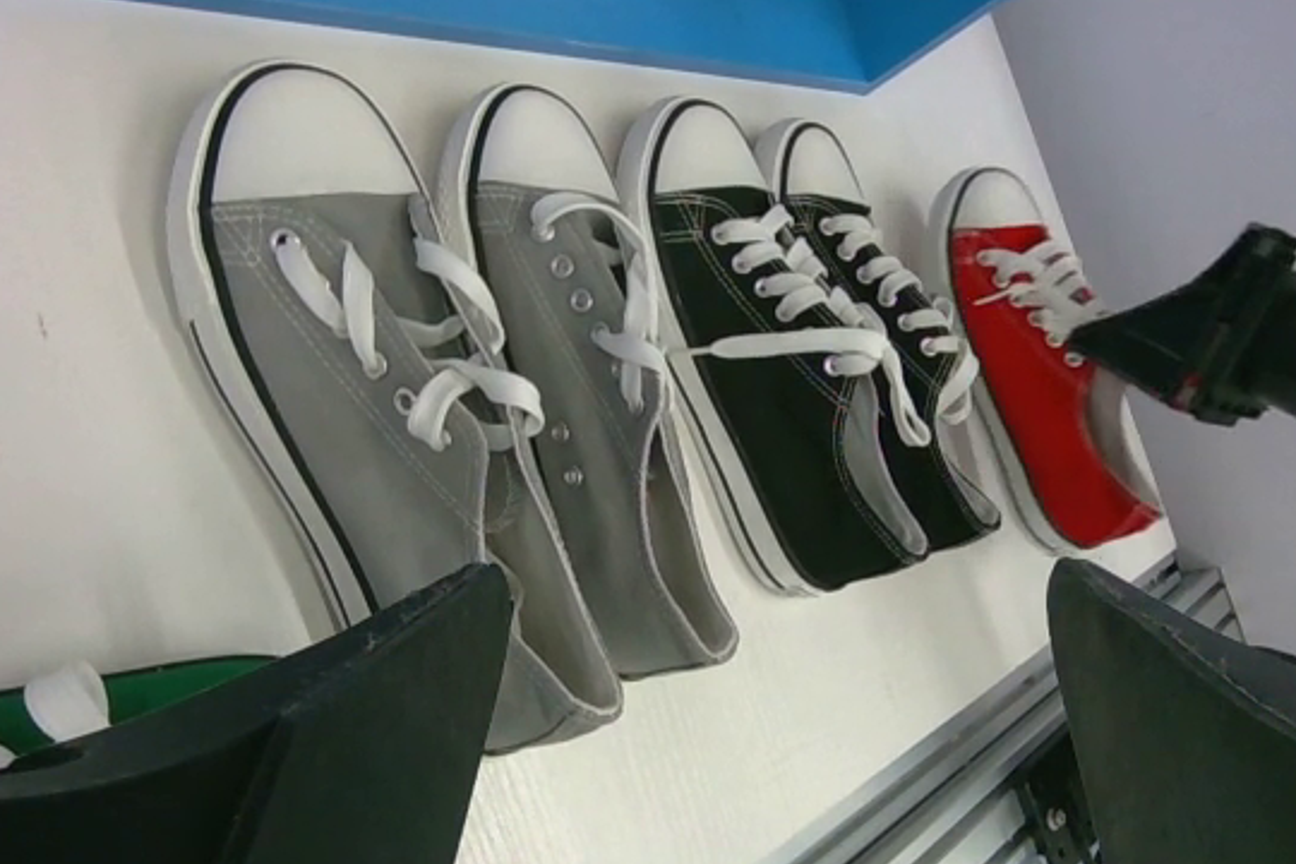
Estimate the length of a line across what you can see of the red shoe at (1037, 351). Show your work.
Physical span ~ 25.9 cm
Endpoints: (983, 168), (1095, 546)
Apparent span = sqrt((1095 - 983)**2 + (546 - 168)**2) = 394 px
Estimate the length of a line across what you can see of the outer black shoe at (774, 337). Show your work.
Physical span ~ 24.2 cm
Endpoints: (700, 101), (851, 579)
Apparent span = sqrt((851 - 700)**2 + (579 - 101)**2) = 501 px
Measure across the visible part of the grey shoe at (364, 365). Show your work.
Physical span ~ 23.8 cm
Endpoints: (218, 92), (563, 737)
Apparent span = sqrt((563 - 218)**2 + (737 - 92)**2) = 731 px
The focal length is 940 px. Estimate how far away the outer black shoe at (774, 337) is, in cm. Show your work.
Distance from the camera = focal length * physical span / apparent span = 940 * 24.2 / 501 = 45.4 cm
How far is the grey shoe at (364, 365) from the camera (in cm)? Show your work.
Distance from the camera = focal length * physical span / apparent span = 940 * 23.8 / 731 = 30.6 cm
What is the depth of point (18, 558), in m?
0.26
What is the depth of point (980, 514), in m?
0.48
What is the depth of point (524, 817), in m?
0.35
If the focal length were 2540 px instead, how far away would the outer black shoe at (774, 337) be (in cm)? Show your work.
Distance from the camera = focal length * physical span / apparent span = 2540 * 24.2 / 501 = 122.7 cm
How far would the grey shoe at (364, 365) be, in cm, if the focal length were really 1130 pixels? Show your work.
Distance from the camera = focal length * physical span / apparent span = 1130 * 23.8 / 731 = 36.8 cm
